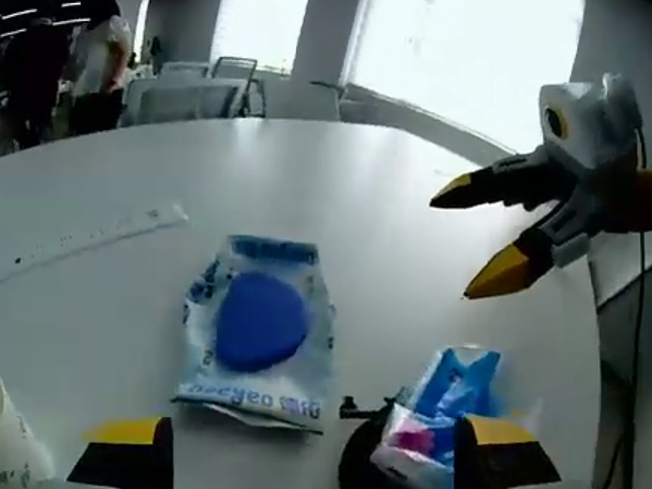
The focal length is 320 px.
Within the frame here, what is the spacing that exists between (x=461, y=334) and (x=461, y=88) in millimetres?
2306

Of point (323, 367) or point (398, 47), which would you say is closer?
point (323, 367)

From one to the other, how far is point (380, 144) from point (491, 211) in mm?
479

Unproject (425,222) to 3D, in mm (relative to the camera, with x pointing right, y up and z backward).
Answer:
(180, 42, -558)

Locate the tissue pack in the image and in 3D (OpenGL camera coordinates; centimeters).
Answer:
[441,407], at (8.0, -11.1, -18.8)

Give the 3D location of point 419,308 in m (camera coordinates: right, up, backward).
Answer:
(0.106, -0.072, -0.345)

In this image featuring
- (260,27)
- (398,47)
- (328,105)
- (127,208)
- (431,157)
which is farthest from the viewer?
(260,27)

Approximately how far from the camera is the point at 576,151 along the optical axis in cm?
17.7

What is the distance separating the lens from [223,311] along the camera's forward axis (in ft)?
0.862

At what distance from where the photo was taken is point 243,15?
11.101 ft

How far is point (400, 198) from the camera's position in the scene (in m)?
0.629

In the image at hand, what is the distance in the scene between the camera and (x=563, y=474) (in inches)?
6.88

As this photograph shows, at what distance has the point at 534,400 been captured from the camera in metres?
0.254

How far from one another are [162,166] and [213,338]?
0.436 m

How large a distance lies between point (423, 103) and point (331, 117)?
1.223 meters

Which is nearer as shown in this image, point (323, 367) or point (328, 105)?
point (323, 367)

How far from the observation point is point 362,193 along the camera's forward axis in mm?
600

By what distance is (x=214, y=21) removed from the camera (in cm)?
367.0
